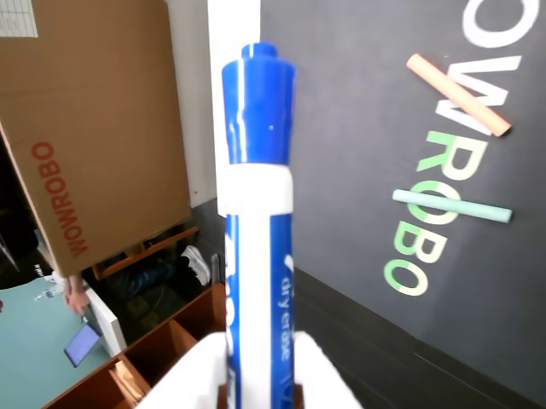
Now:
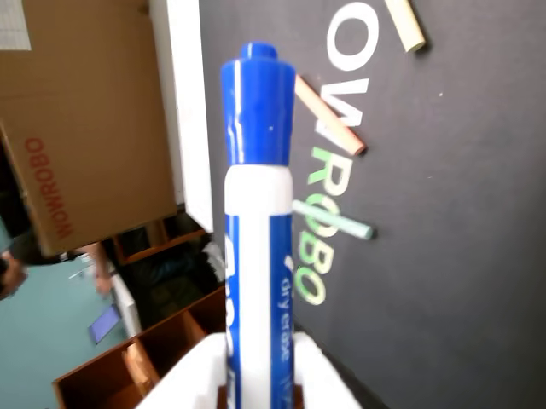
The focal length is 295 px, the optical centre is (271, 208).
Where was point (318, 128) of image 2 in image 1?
[440, 110]
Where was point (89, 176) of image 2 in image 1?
[104, 184]
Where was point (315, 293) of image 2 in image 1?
[413, 284]
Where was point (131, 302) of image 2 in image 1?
[114, 317]
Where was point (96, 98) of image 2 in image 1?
[111, 92]
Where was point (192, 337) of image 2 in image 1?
[182, 346]
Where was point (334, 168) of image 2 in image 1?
[459, 151]
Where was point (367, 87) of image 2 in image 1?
[518, 64]
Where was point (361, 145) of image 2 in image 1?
[507, 124]
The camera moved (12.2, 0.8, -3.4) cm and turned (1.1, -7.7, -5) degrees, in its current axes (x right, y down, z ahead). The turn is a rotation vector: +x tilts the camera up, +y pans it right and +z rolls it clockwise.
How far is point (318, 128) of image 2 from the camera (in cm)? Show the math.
Same point in image 1: (440, 110)
Lens distortion: small
With the camera's turn undone = (440, 110) rotated by (-1.1, 7.7, 5) degrees = (505, 125)
Shift in x = 505 - 318 = 187 px
Pixels from centre = 505 - 271 = 234 px
Depth = (focal length * move right - pixels from centre * move ahead) / shift = (295 * 12.2 - 234 * (-3.4)) / 187 = (3599 - (-795.6)) / 187 = 4394.6 / 187 = 23.5 cm
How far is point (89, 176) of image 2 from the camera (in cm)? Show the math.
Same point in image 1: (104, 184)
Lens distortion: small
With the camera's turn undone = (104, 184) rotated by (-1.1, 7.7, 5) degrees = (155, 179)
Shift in x = 155 - 89 = 66 px
Pixels from centre = 155 - 271 = -116 px
Depth = (focal length * move right - pixels from centre * move ahead) / shift = (295 * 12.2 - (-116) * (-3.4)) / 66 = (3599 - 394.4) / 66 = 3204.6 / 66 = 48.6 cm
